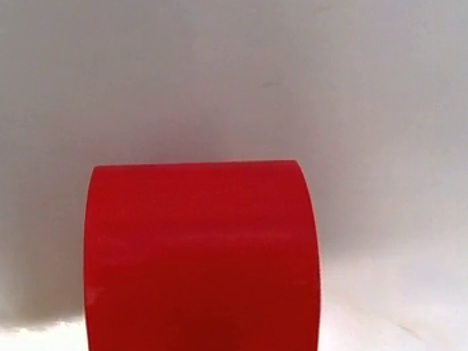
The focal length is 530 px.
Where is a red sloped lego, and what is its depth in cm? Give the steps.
Position in the image: (202, 251)
Opposite edges: (88, 338), (316, 331)
Span in the image = √((316 − 88)² + (338 − 331)²) = 228 px
Physical span ≈ 3.1 cm
Distance from the camera = focal length × physical span ÷ span in the image = 530 × 3.1 ÷ 228 = 7.2 cm
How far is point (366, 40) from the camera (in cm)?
10.3
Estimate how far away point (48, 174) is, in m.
0.097
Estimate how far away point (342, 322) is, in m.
0.125
